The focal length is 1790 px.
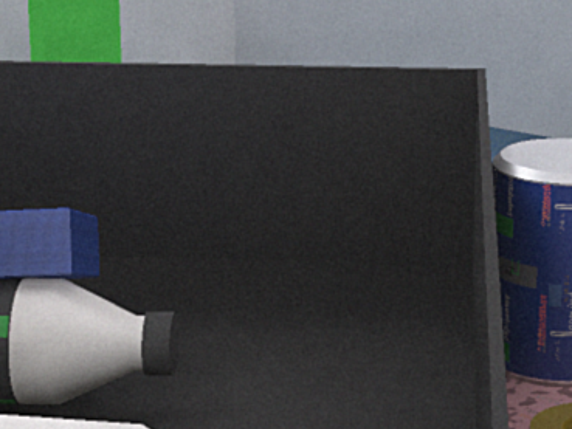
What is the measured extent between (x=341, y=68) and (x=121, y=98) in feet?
0.424

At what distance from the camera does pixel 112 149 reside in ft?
3.460

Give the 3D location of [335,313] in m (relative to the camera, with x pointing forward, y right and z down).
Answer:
(0.975, 0.027, 0.054)

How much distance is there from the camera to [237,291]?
101.1 centimetres

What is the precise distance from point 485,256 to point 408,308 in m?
0.287

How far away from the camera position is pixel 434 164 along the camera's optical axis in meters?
1.039

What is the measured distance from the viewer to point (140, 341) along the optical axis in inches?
33.07

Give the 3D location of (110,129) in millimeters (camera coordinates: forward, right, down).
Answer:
(1051, -102, -50)

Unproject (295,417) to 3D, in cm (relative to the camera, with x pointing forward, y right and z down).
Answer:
(84.1, 0.4, 9.5)

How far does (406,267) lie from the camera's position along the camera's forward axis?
105.0 cm

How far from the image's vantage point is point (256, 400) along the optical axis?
33.90 inches

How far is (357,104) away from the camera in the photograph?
1033 mm

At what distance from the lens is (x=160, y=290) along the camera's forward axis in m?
1.015

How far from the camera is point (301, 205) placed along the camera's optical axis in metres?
1.054
